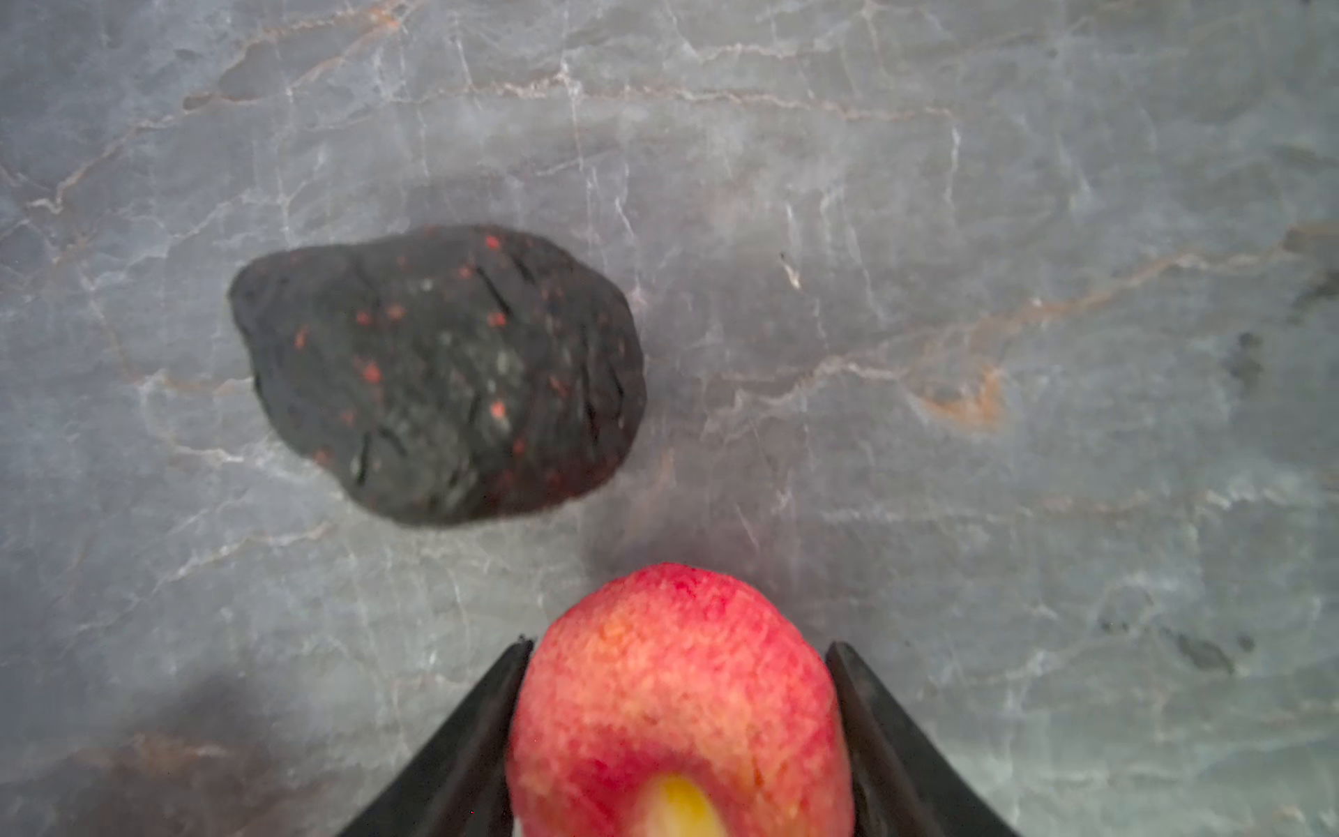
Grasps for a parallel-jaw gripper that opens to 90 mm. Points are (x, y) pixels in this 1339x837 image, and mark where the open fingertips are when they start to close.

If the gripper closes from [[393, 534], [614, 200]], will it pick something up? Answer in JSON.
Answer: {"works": true}

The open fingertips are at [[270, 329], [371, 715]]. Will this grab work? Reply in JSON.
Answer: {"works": false, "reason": "slips"}

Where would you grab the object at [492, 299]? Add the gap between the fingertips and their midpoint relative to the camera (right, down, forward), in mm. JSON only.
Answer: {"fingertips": [[458, 557], [479, 212]], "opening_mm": 67, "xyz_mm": [-43, -4, 98]}

